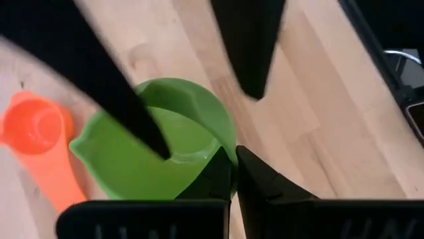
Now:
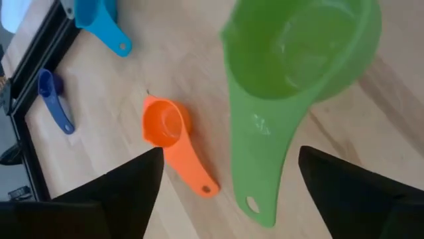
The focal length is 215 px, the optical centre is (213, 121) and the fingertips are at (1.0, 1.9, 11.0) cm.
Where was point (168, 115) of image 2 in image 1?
[45, 117]
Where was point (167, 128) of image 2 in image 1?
[39, 132]
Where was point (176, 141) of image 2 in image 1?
[48, 150]
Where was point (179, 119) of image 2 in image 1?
[59, 125]
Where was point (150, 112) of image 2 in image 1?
[18, 109]
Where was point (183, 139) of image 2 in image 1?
[58, 150]
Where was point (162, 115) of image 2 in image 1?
[36, 116]
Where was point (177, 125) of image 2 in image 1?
[54, 131]
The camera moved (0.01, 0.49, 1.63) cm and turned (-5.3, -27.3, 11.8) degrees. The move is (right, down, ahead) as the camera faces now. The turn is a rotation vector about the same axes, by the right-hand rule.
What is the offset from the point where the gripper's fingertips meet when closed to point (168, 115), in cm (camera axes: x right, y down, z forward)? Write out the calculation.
In image 1: (45, 117)
Lens distortion: small
Without the rotation = (45, 117) rotated by (5.3, 27.3, -11.8) degrees = (172, 118)
Parallax in x = 172 − 168 = 4 px, too small to triangulate
Depth ≈ 26.8 cm
Right of the camera = (x − centre x) × depth / focal length = (168 − 213) × 26.8 / 215 = -5.6 cm
Down from the camera = (y − centre y) × depth / focal length = (115 − 121) × 26.8 / 215 = -0.7 cm
Offset = (right, down, depth) − fingertips = (-5.6, -0.7, 26.8) − (1.0, 1.9, 11.0) = (-6.6, -2.6, 15.8) cm
Between the fingers? no
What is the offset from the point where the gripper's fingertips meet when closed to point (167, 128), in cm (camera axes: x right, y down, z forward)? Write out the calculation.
In image 1: (39, 132)
Lens distortion: small
Without the rotation = (39, 132) rotated by (5.3, 27.3, -11.8) degrees = (171, 130)
Parallax in x = 171 − 167 = 4 px, too small to triangulate
Depth ≈ 27.1 cm
Right of the camera = (x − centre x) × depth / focal length = (167 − 213) × 27.1 / 215 = -5.8 cm
Down from the camera = (y − centre y) × depth / focal length = (128 − 121) × 27.1 / 215 = 0.9 cm
Offset = (right, down, depth) − fingertips = (-5.8, 0.9, 27.1) − (1.0, 1.9, 11.0) = (-6.8, -1.0, 16.1) cm
Between the fingers? no
